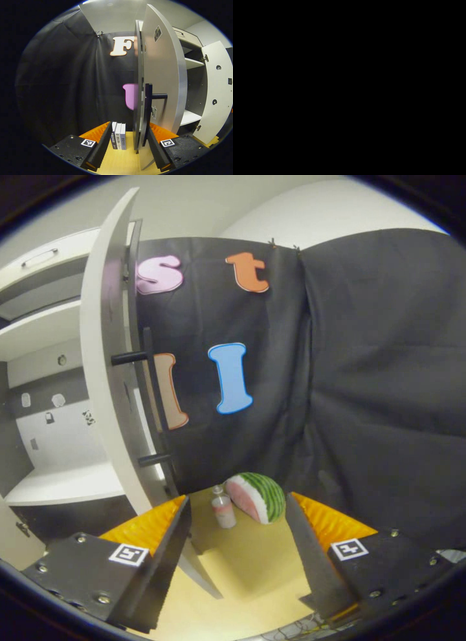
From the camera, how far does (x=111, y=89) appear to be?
76.4cm

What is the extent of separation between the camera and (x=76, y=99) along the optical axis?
0.50 meters

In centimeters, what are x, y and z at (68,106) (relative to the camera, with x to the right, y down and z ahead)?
(-31.1, 13.3, 40.8)

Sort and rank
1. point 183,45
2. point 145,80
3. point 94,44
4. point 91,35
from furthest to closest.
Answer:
1. point 94,44
2. point 91,35
3. point 183,45
4. point 145,80

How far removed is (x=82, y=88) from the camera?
0.57 metres

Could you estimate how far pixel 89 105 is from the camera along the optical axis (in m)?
0.66

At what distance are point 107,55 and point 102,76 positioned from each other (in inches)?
10.67

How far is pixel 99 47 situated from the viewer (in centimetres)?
77.4

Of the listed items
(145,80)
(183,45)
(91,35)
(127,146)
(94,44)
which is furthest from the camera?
(94,44)

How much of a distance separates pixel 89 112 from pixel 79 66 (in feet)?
1.45

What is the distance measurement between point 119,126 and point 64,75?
1.748 feet

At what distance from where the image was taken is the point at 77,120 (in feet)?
1.55

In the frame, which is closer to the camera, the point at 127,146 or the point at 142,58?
the point at 142,58

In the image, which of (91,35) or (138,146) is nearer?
(138,146)

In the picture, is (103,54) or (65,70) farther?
(103,54)

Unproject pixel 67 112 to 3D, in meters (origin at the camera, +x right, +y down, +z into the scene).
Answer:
(-0.316, 0.172, 0.397)

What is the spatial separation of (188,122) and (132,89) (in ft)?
1.91

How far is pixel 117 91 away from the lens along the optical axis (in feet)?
2.48

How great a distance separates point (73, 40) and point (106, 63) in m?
0.44

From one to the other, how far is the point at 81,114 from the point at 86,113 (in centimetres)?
6.9

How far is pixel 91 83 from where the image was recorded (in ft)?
2.30

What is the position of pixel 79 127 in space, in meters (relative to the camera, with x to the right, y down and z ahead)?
(-0.296, 0.332, 0.473)

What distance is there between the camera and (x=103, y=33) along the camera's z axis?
76.9cm
